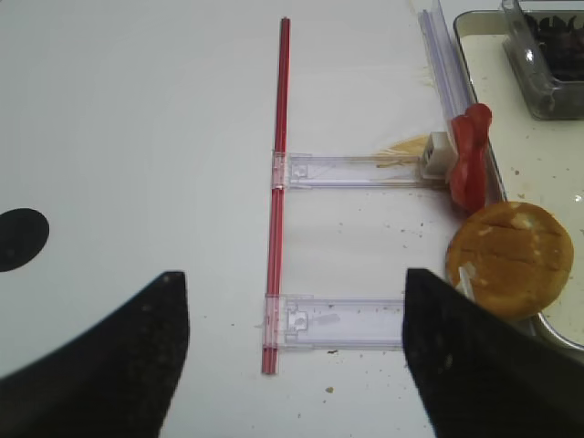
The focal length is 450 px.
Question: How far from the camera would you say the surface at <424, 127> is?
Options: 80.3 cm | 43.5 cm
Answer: 43.5 cm

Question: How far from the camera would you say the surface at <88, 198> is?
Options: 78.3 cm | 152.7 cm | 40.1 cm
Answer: 40.1 cm

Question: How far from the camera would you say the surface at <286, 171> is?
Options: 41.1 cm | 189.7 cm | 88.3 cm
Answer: 41.1 cm

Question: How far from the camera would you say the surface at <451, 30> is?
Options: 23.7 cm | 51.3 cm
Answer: 51.3 cm

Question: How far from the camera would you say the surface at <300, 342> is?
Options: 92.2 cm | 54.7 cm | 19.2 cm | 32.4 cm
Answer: 32.4 cm

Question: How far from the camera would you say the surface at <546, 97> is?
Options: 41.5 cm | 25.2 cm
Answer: 41.5 cm

